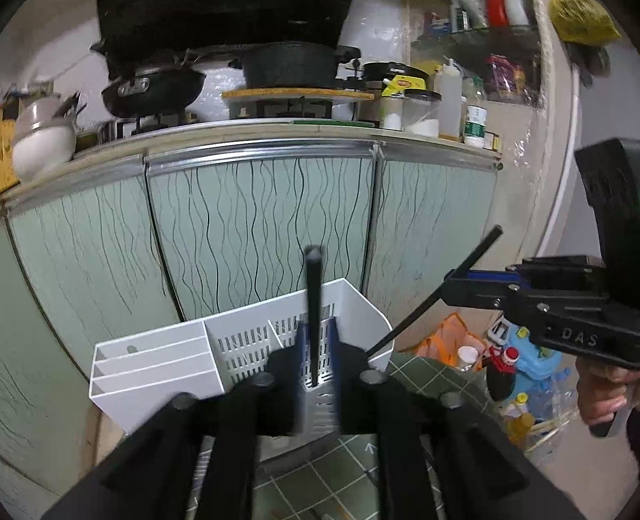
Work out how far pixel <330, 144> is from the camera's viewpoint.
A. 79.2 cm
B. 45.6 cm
B

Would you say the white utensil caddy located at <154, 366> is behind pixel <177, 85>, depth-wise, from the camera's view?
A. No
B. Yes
A

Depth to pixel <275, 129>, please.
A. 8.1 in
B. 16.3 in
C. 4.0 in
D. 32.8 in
B

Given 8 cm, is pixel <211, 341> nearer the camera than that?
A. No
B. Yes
A

